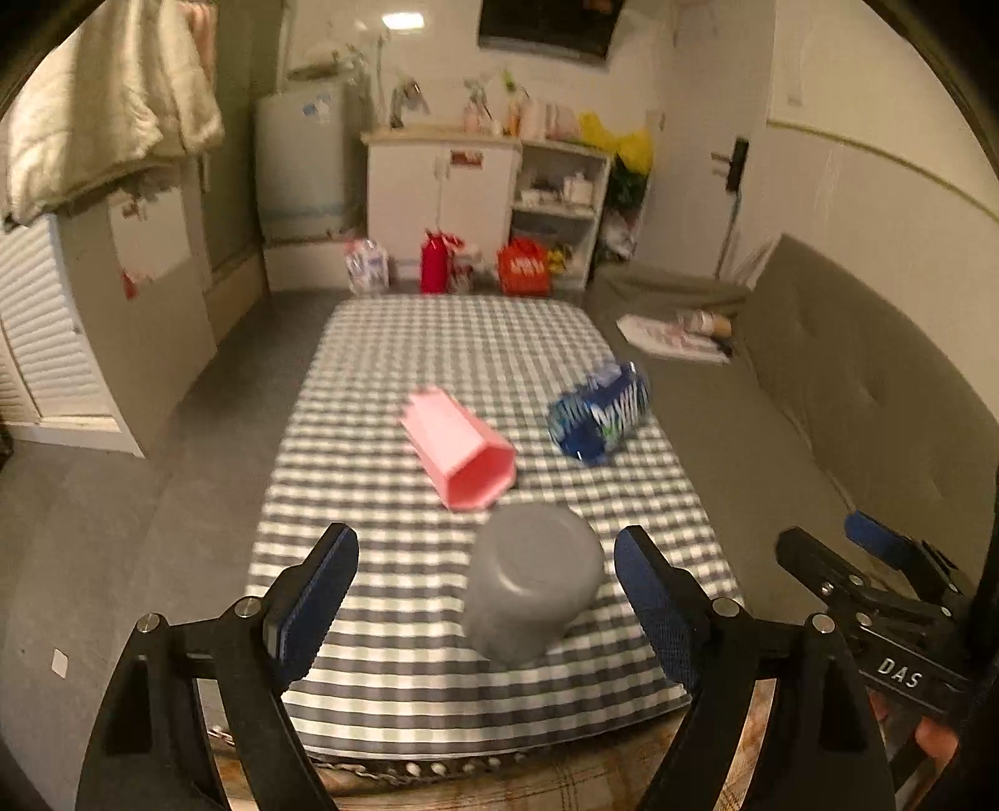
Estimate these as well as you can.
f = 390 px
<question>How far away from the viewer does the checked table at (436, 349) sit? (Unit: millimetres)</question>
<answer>483 millimetres</answer>
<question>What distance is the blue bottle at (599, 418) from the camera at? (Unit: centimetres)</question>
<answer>31.8 centimetres</answer>
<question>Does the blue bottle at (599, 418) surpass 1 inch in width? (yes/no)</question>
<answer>Yes</answer>
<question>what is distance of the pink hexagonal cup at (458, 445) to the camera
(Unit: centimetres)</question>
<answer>28.1 centimetres</answer>
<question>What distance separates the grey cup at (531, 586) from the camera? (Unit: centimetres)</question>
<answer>16.3 centimetres</answer>
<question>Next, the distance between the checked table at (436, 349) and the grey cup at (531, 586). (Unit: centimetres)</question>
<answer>37.2 centimetres</answer>
